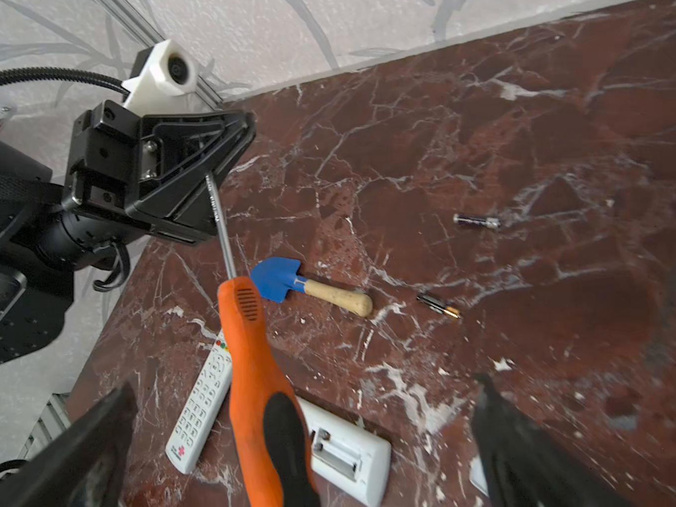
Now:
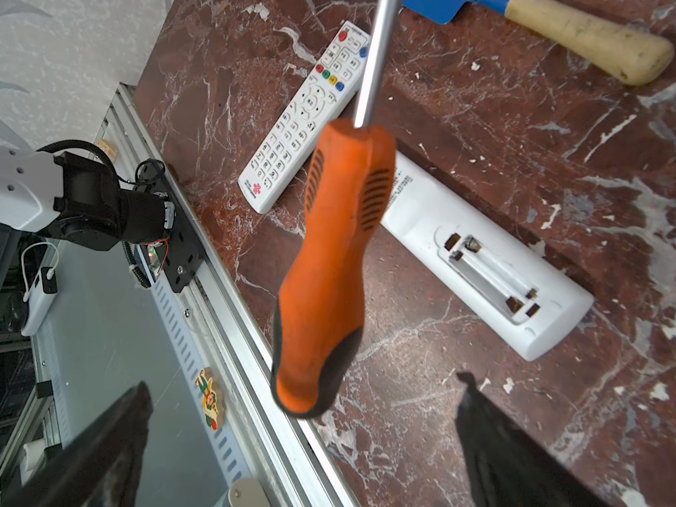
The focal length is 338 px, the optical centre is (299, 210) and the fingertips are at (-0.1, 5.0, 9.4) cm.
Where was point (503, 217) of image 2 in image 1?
[338, 408]
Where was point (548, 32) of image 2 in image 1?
[324, 298]
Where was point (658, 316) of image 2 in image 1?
[420, 441]
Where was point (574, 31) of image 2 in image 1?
[332, 297]
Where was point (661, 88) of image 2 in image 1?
[376, 314]
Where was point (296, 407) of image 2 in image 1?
out of view
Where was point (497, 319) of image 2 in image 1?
[348, 484]
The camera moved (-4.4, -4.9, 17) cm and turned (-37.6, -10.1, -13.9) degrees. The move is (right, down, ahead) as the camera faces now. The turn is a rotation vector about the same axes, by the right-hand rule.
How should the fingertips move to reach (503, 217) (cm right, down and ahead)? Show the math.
In image 1: (338, 408)
Lens distortion: small
Corrected for the turn = (338, 408) rotated by (37.6, 10.1, 13.9) degrees = (374, 180)
Parallax in x = 374 - 503 = -129 px
Pixels from centre = 374 - 299 = 75 px
Depth = (focal length × move right - pixels from centre × move ahead) / parallax = (338 × (-4.4) - 75 × 17) / (-129) = (-1487.2 - 1275) / (-129) = -2762.2 / (-129) = 21.4 cm
Right of the camera = (x - centre x) × depth / focal length = (503 - 299) × 21.4 / 338 = 12.9 cm
Down from the camera = (y - centre y) × depth / focal length = (217 - 210) × 21.4 / 338 = 0.4 cm
From the fingertips = (right, down, depth) - fingertips = (12.9, 0.4, 21.4) - (-0.1, 5.0, 9.4) = (13.0, -4.6, 12.0) cm
Is that point where the fingertips would close? no
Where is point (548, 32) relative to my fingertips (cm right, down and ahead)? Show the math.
In image 1: (324, 298)
Lens distortion: small
Corrected for the turn = (324, 298) rotated by (37.6, 10.1, 13.9) degrees = (395, 80)
Parallax in x = 395 - 548 = -153 px
Pixels from centre = 395 - 299 = 96 px
Depth = (focal length × move right - pixels from centre × move ahead) / parallax = (338 × (-4.4) - 96 × 17) / (-153) = (-1487.2 - 1632) / (-153) = -3119.2 / (-153) = 20.4 cm
Right of the camera ≈ 15.1 cm
Down from the camera ≈ -10.1 cm
From the fingertips = (right, down, depth) - fingertips = (15.1, -10.1, 20.4) - (-0.1, 5.0, 9.4) = (15.2, -15.1, 11.0) cm
Is that point where the fingertips would close? no
